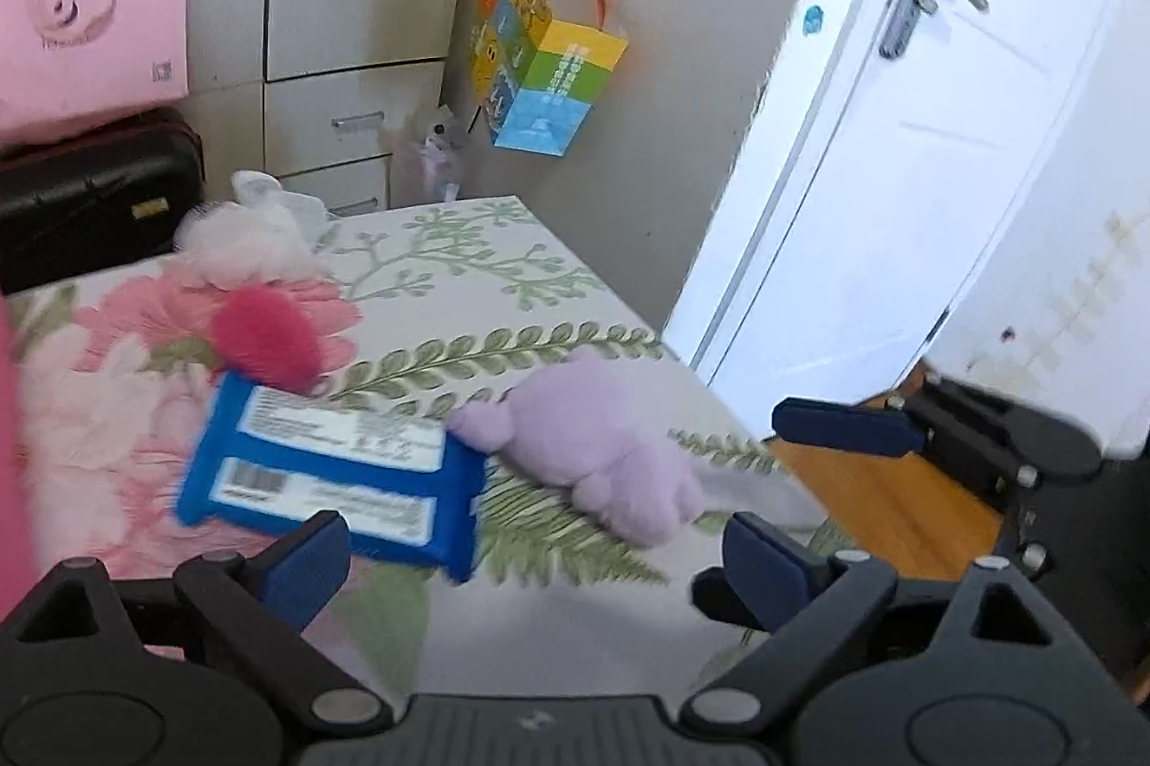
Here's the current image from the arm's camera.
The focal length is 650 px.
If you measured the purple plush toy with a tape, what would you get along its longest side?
106 mm
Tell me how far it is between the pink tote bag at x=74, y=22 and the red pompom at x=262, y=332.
648 mm
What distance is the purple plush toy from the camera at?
283 mm
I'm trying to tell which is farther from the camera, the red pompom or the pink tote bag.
the pink tote bag
